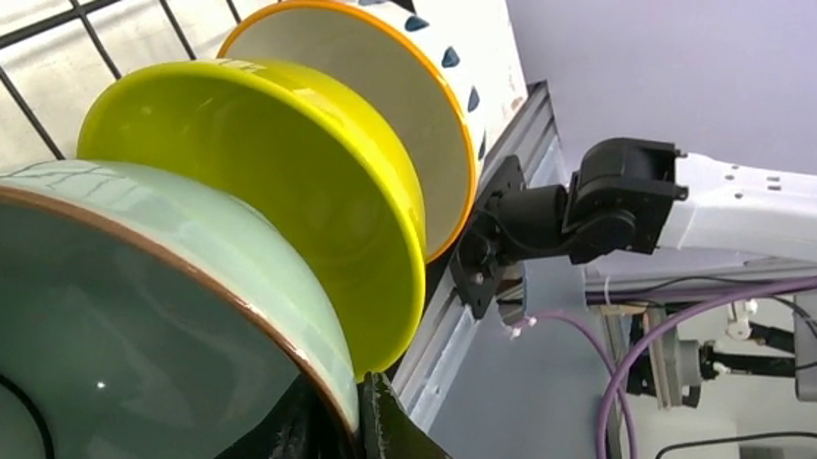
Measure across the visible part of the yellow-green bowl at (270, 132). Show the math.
Real size: about 9.2 cm
Edge pixels: (146, 68), (424, 289)
Size in pixels = sqrt((424 - 146)^2 + (289 - 68)^2) = 355 px
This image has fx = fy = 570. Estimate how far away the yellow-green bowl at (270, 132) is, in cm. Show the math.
Depth = focal length * real size / size in pixels = 570 * 9.2 / 355 = 14.8 cm
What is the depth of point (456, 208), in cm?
21.1
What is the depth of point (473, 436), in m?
0.463
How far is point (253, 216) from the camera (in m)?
0.126
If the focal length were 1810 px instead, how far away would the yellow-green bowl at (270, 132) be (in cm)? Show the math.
Depth = focal length * real size / size in pixels = 1810 * 9.2 / 355 = 46.9 cm
